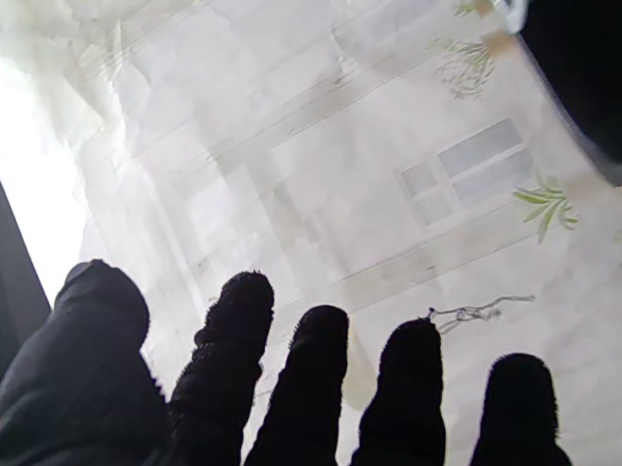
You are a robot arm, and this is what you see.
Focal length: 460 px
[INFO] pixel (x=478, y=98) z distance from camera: 0.623 m.
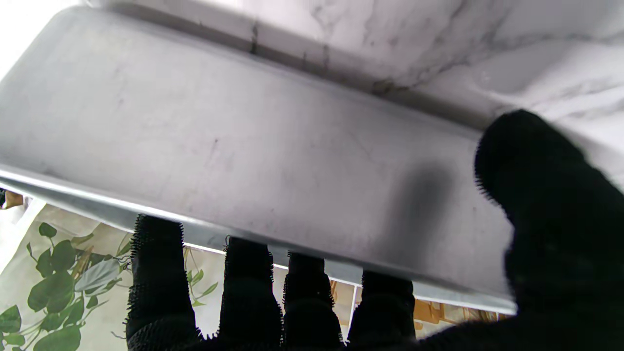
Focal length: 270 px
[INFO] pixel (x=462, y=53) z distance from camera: 0.086 m.
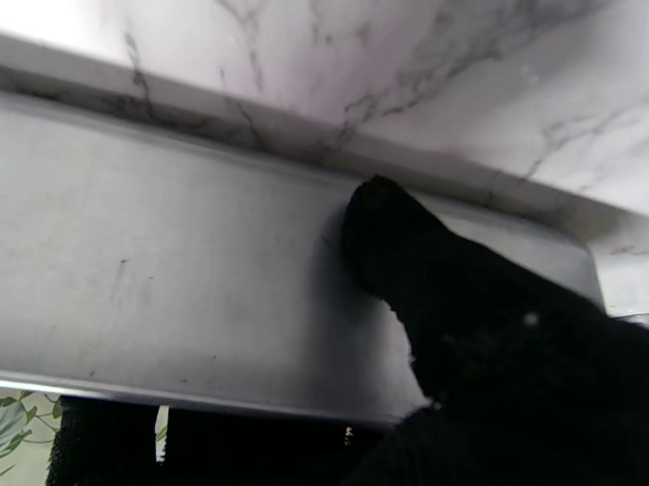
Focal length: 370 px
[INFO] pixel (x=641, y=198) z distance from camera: 0.116 m.
